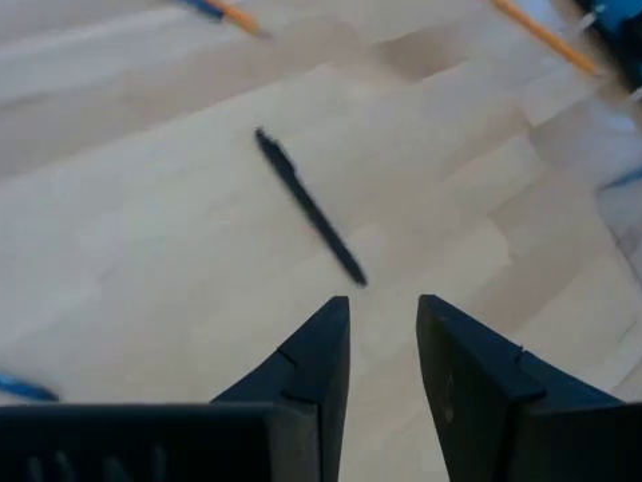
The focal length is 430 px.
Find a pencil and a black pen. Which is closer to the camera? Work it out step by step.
Pencil: at (582, 62), depth: about 50.0 cm
Black pen: at (281, 165), depth: about 33.5 cm
Depths: 33.5 < 50.0
Closer: black pen
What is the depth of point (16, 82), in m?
0.294
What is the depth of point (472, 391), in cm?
6.9
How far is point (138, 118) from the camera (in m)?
0.314
